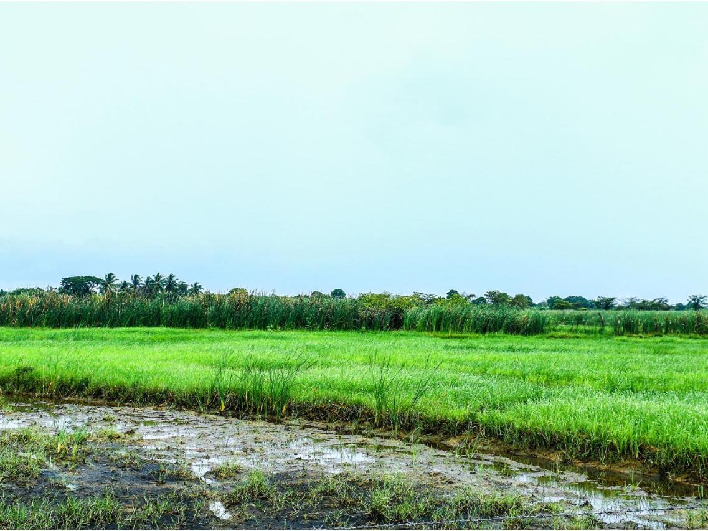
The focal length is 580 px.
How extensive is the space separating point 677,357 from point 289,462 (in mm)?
10981

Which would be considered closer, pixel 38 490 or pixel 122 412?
pixel 38 490

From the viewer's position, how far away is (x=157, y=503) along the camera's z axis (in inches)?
157

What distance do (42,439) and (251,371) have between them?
11.7 feet

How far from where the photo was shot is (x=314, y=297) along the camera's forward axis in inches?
1001

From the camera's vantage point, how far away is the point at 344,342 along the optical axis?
1560cm

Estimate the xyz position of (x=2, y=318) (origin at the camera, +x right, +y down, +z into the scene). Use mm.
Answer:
(-14255, 2155, 23787)

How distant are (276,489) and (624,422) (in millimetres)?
3501

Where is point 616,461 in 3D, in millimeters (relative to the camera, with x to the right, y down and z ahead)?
(2402, 1795, 5320)

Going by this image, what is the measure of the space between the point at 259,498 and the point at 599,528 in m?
2.33

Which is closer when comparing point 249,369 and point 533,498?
point 533,498

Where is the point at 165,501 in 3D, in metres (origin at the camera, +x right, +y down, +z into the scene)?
(-1.29, 1.61, 4.00)

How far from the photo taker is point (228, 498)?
4.18m

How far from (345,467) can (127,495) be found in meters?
1.78

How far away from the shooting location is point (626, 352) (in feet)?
47.5

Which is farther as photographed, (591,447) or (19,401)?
(19,401)

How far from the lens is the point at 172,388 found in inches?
325

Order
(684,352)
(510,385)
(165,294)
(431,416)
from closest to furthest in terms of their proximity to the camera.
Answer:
(431,416) → (510,385) → (684,352) → (165,294)

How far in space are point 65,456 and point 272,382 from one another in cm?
283

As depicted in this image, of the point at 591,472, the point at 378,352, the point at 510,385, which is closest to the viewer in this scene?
the point at 591,472

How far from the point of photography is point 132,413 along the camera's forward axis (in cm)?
749

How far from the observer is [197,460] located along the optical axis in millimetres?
5233

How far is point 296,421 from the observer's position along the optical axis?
705 centimetres
